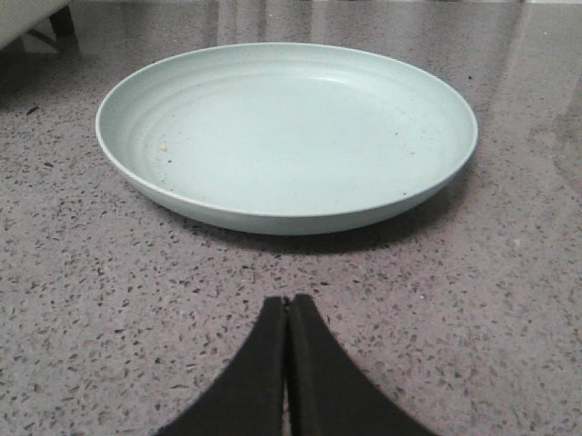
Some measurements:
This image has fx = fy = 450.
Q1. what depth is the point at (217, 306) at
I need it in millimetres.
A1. about 171 millimetres

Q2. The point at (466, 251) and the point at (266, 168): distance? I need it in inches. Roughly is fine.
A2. about 4 inches

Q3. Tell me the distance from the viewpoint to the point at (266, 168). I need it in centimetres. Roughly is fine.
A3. about 24 centimetres

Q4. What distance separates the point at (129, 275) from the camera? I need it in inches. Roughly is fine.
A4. about 7 inches

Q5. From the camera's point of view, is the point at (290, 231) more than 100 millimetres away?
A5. yes

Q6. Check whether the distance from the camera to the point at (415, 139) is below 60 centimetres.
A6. yes

